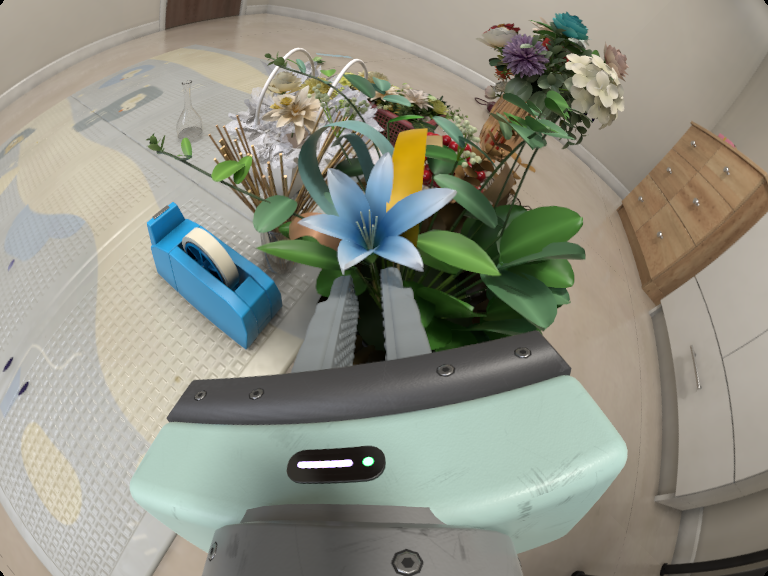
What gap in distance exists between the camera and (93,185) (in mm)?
370

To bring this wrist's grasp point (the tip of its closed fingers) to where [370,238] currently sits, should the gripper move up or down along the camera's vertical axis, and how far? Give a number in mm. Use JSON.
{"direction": "up", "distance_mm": 33}

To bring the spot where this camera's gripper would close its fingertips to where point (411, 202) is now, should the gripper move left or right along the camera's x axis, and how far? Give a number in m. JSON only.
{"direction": "right", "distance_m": 0.025}

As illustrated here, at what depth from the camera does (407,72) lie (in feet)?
4.303

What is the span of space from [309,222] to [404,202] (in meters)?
0.057

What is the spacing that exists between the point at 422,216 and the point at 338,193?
5.2cm

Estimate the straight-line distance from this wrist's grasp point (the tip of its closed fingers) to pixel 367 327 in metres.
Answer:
0.107

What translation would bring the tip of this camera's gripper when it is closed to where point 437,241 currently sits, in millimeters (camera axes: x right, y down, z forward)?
(46, -32, 5)

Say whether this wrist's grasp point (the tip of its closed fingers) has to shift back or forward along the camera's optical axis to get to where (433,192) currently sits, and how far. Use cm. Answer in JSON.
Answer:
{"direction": "back", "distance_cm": 3.3}

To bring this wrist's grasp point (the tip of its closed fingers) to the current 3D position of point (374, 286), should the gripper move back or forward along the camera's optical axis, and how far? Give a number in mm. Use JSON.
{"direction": "forward", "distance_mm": 89}

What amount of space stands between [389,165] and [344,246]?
63 millimetres

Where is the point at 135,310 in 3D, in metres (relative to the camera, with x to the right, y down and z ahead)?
(-0.370, 0.033, 0.314)

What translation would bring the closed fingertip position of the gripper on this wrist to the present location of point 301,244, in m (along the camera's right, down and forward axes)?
(-0.048, -0.031, 0.007)

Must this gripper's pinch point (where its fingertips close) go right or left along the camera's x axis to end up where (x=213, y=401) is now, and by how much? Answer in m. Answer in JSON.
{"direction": "left", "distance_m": 0.039}

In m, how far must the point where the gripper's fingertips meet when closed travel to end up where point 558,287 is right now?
0.147

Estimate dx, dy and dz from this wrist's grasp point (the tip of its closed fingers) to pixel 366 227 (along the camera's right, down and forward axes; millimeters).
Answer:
(-2, -40, -1)

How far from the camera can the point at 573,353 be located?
0.570 metres

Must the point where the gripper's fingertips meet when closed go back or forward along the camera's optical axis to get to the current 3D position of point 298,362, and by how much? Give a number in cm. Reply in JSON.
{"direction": "back", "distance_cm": 8.6}

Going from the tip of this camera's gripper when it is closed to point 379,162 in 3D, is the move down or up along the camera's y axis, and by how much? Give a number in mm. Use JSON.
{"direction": "up", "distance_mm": 80}

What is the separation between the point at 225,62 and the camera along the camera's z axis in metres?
0.814
